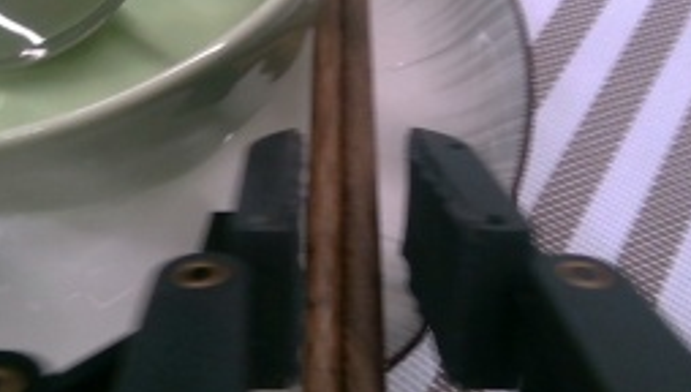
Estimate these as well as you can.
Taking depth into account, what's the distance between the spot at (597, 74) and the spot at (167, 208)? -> 0.125 m.
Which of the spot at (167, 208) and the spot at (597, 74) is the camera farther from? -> The spot at (597, 74).
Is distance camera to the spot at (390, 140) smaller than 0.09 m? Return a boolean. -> False
